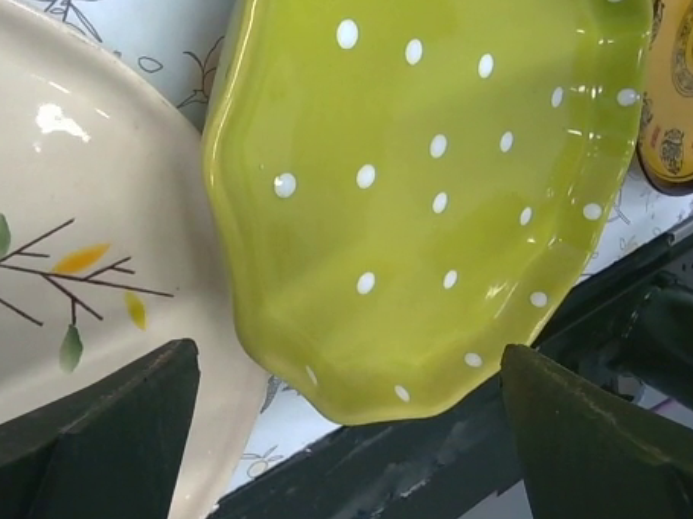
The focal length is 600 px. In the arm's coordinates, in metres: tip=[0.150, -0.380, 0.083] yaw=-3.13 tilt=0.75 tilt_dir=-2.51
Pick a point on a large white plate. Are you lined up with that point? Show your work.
Large white plate: pixel (46, 226)
Spot straight below the gripper: (280, 305)
Offset right in the image ≈ -0.053 m
Offset up in the image ≈ 0.030 m
Image right, in the arm's axes = (cos(yaw), sin(yaw)) = (cos(-3.13), sin(-3.13)) = (-1.000, -0.012)
Image up, in the arm's axes = (-sin(yaw), cos(yaw)) = (0.012, -1.000)
Move = offset right × image right + offset up × image up = -0.053 × (-1.000, -0.012) + 0.030 × (0.012, -1.000) = (0.053, -0.029) m
Target = tip + move = (0.150, -0.380) + (0.053, -0.029) = (0.203, -0.409) m
Distance to move = √(0.053² + (-0.029)²) = 0.060 m
Lined up (within 0.02 m)? 0.060 ≥ 0.02, so no
